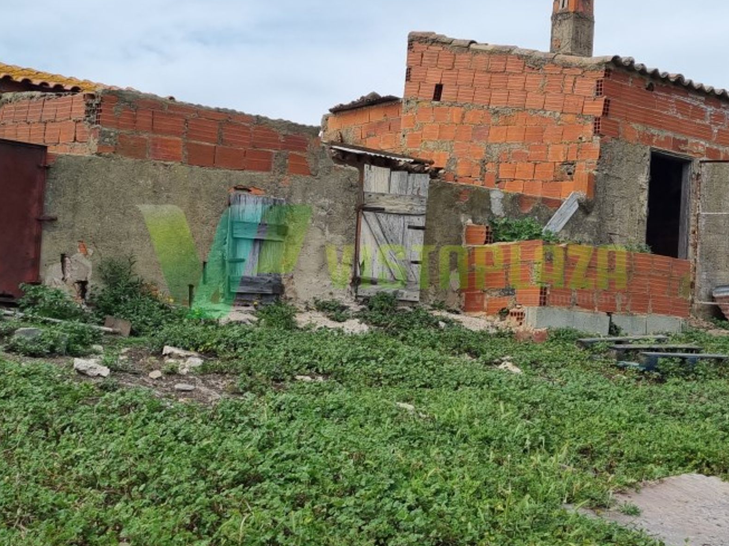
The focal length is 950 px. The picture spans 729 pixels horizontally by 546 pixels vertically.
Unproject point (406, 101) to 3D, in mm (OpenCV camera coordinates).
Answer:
(684, -2793, 15445)

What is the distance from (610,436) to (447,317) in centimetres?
521

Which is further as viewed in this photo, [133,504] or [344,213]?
[344,213]

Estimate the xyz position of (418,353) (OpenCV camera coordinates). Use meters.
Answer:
(0.51, 0.77, 8.99)

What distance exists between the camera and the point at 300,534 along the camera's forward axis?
13.5 feet

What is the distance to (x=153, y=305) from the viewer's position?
9.94m

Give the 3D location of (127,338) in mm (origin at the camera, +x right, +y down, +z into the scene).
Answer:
(-2210, 607, 8841)

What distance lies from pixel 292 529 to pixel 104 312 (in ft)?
19.9

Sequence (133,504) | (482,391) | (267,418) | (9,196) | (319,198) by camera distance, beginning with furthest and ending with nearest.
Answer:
(319,198), (9,196), (482,391), (267,418), (133,504)

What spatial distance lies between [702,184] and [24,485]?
13.3 meters

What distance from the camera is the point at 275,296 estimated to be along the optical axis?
10987 mm

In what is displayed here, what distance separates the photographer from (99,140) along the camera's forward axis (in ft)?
33.3

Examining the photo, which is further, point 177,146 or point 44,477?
point 177,146

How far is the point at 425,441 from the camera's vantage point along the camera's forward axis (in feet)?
18.9

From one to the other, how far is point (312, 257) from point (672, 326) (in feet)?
16.2

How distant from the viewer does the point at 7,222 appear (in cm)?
956

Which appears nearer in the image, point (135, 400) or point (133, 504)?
point (133, 504)

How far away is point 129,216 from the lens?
1020cm

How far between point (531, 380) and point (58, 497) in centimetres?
487

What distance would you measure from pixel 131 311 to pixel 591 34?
408 inches

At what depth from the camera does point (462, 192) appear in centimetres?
1262

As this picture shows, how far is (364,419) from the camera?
19.9 feet

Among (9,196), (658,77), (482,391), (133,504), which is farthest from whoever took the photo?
(658,77)
